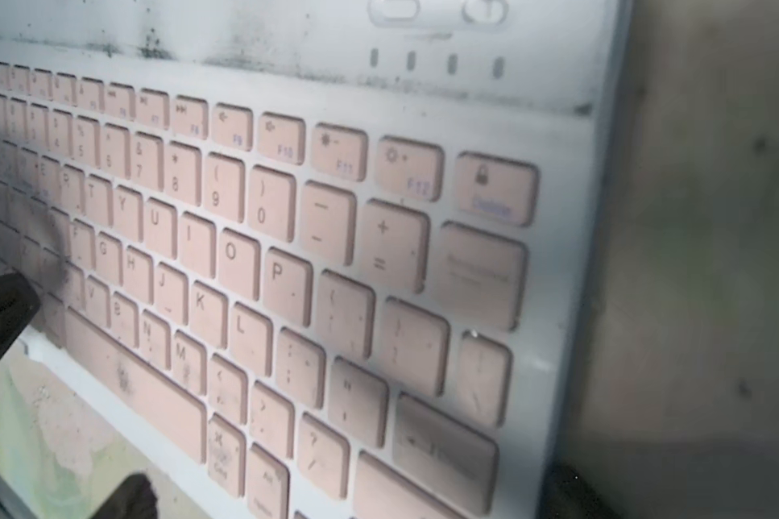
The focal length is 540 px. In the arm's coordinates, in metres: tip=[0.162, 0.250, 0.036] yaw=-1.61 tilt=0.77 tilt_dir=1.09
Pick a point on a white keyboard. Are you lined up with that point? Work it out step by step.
White keyboard: at (291, 119)
Where the gripper would land if lowered vertically: (390, 448)
Gap right in the image: about -0.026 m
Gap up in the image: about 0.059 m
Image right, in the arm's axes = (cos(yaw), sin(yaw)) = (cos(-1.61), sin(-1.61)) = (-0.039, -0.999)
Image up, in the arm's axes = (-sin(yaw), cos(yaw)) = (0.999, -0.039)
Move = gap right * image right + gap up * image up = -0.026 * (-0.039, -0.999) + 0.059 * (0.999, -0.039) = (0.060, 0.024) m
New position = tip + move = (0.162, 0.250) + (0.060, 0.024) = (0.222, 0.274) m
Distance to move = sqrt(0.060^2 + 0.024^2) = 0.065 m
Lined up (within 0.02 m)? 0.065 >= 0.02, so no
